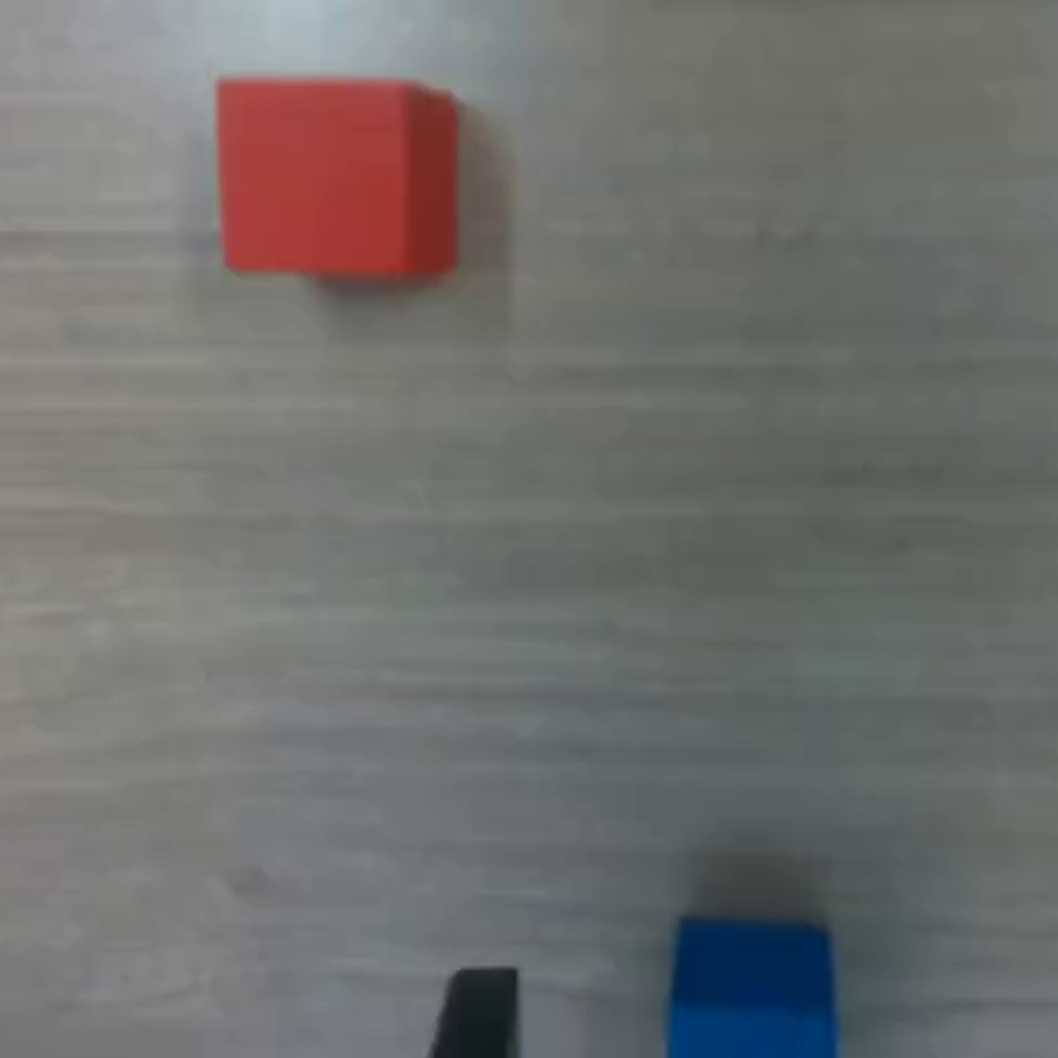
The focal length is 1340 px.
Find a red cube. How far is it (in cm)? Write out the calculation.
Location: (340, 175)
Edge pixels: (219, 179), (457, 179)
Size in the image = 457 - 219 = 238 px
True size ≈ 3.4 cm
Distance from the camera = focal length * true size / size in the image = 1340 * 3.4 / 238 = 19.1 cm
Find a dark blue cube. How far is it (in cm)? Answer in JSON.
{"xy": [750, 988], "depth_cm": 20.6}
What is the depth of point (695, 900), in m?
0.225
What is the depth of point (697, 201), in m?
0.197
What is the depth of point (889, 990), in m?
0.225
